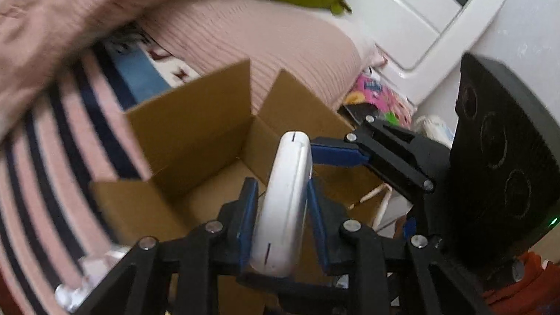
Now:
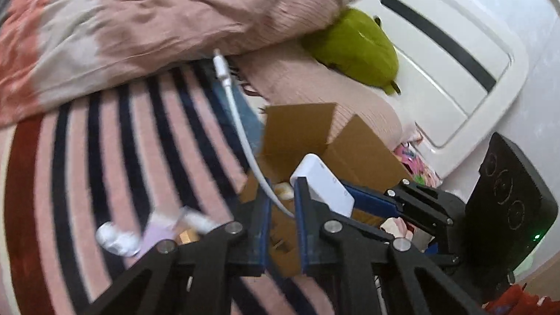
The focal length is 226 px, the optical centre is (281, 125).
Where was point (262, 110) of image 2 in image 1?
[176, 76]
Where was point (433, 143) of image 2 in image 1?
[400, 65]
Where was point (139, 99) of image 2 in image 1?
[43, 120]
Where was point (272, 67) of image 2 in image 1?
[182, 18]
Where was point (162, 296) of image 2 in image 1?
on the gripper
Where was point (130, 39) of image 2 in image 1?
[8, 65]
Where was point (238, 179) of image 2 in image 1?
hidden
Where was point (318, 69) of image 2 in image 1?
[241, 3]
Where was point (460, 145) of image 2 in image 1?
[434, 67]
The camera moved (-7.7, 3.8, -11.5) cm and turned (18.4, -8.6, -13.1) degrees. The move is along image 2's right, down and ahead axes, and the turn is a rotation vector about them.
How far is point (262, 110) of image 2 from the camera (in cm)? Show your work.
Match in image 1: (176, 76)
Lens distortion: too large to triangulate
Depth by eye: about 55.1 cm
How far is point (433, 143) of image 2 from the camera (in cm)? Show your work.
Match in image 1: (400, 65)
Lens distortion: too large to triangulate
Depth by eye: about 63.9 cm
